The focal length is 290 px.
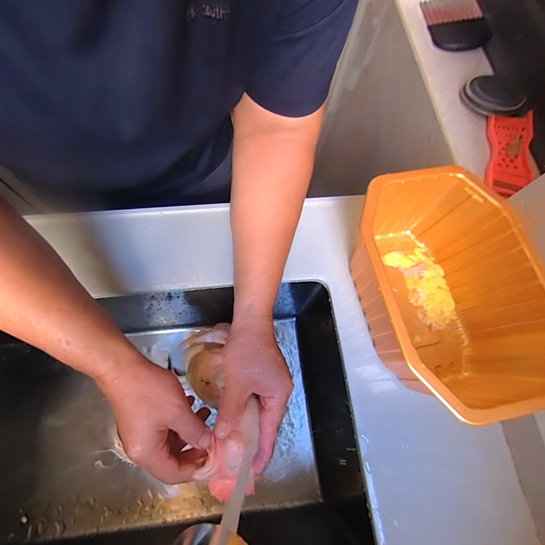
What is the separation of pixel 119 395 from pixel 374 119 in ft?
2.22

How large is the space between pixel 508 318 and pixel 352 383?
0.19 metres

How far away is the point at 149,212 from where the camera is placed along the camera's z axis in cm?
42.1

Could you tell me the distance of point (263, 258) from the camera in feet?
1.08

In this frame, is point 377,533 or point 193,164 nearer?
point 377,533

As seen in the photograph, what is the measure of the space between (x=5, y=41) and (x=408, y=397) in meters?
0.48

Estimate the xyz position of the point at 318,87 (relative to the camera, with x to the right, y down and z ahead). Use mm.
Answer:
(43, -173, 288)

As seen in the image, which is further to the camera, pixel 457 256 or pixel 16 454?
pixel 16 454

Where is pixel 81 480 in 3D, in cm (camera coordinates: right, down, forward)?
(-33.1, 36.1, 47.8)

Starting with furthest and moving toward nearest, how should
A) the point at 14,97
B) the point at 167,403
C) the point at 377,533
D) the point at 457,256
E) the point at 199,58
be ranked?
the point at 457,256
the point at 377,533
the point at 167,403
the point at 199,58
the point at 14,97

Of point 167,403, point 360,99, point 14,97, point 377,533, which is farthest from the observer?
point 360,99

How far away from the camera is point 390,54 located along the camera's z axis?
592 millimetres

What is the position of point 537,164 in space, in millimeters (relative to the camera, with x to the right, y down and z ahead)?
(367, -149, 438)

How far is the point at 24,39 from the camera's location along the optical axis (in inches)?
6.41

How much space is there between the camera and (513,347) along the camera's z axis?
1.116ft

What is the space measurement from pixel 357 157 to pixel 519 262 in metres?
0.46

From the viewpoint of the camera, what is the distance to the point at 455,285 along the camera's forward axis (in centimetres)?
41.0

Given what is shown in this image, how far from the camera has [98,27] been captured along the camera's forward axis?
178mm

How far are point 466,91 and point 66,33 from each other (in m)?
0.53

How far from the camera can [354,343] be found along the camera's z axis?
385 mm

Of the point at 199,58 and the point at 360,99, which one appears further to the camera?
the point at 360,99

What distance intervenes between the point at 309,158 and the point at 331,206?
0.10 meters

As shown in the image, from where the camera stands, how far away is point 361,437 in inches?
13.66
